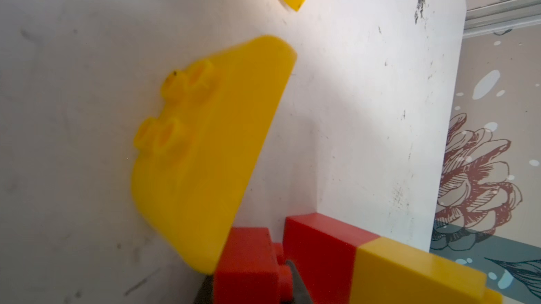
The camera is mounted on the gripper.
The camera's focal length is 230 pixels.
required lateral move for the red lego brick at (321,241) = right
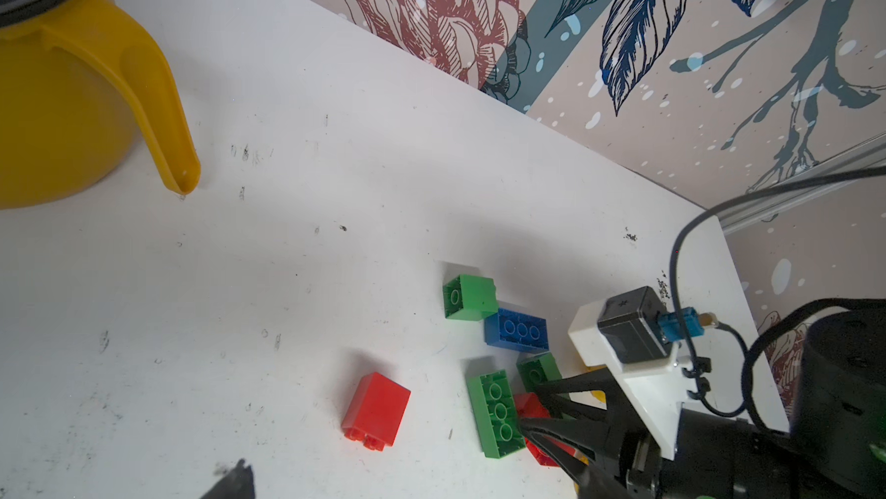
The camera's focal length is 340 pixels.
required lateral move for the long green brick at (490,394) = right
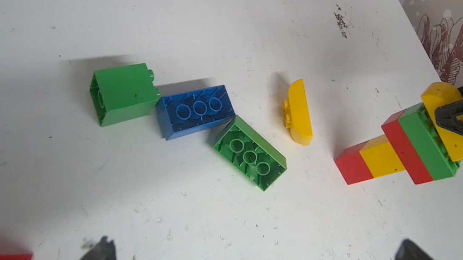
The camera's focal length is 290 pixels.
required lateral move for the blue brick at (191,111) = left
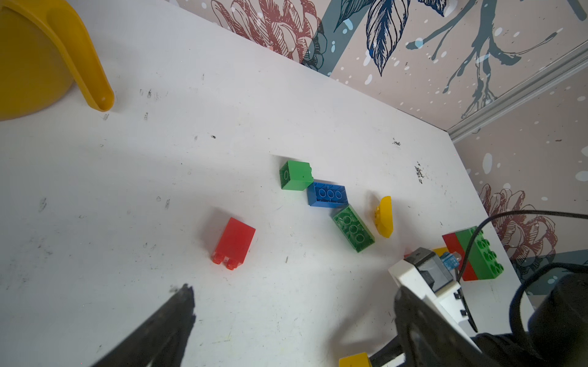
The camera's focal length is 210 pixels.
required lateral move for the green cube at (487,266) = right
